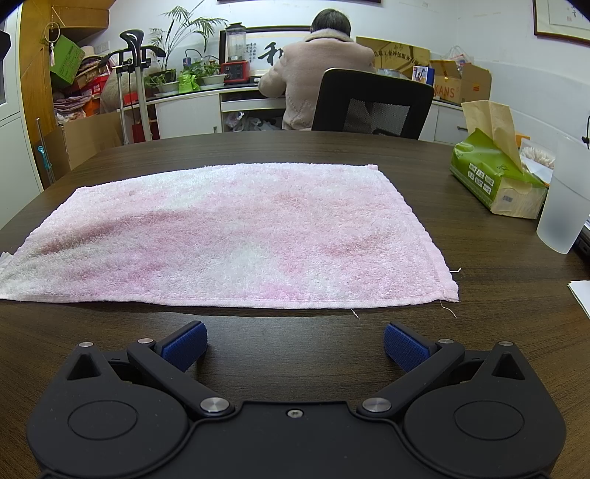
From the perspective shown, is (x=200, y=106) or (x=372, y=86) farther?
(x=200, y=106)

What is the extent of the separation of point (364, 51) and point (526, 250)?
984 mm

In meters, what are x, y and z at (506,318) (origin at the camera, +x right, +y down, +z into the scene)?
(0.152, 0.043, 0.157)

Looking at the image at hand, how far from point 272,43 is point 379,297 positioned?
2.101 m

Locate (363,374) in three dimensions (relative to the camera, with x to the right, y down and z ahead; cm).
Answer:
(3.4, 6.0, 13.4)

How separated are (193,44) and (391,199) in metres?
2.066

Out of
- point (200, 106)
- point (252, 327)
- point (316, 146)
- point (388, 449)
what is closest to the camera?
point (388, 449)

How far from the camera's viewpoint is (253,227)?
0.236 meters

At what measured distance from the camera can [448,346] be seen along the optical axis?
0.081 meters

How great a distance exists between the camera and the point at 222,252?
209mm

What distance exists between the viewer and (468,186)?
33.2 cm

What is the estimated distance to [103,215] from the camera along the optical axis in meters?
0.262

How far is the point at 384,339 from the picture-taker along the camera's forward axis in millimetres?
146

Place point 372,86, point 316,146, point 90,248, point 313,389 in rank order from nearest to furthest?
point 313,389
point 90,248
point 316,146
point 372,86

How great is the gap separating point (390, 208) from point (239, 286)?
17.4 centimetres

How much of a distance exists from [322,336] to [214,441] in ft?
0.374

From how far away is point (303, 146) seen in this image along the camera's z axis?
453 millimetres

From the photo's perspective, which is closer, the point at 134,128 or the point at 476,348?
the point at 476,348

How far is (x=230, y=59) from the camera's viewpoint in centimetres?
146.3

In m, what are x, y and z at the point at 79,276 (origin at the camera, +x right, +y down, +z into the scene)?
(-0.187, 0.014, 0.182)

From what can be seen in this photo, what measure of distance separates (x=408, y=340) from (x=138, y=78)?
5.229 ft

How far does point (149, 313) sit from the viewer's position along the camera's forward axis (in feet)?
0.529

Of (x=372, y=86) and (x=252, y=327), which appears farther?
(x=372, y=86)
